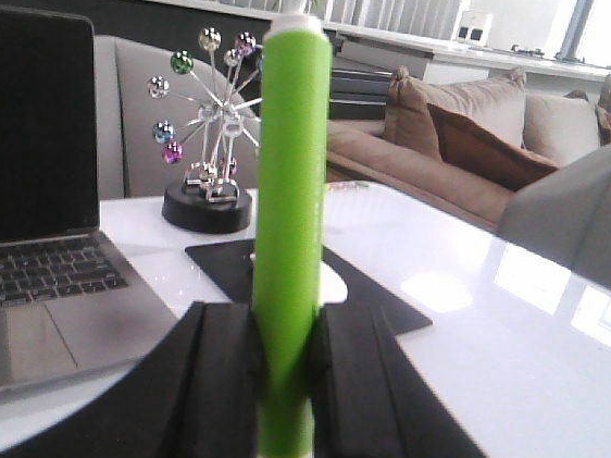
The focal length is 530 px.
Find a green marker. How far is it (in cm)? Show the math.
Position in the image: (298, 49)
Opposite edges: (257, 235), (320, 238)
Size in pixels = √((320 − 257)² + (238 − 235)²) = 63 px
True size ≈ 1.3 cm
Depth = focal length × true size ÷ size in pixels = 530 × 1.3 ÷ 63 = 10.9 cm
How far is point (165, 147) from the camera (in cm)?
59.7
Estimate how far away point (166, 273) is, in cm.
50.5
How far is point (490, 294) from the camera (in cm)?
58.4
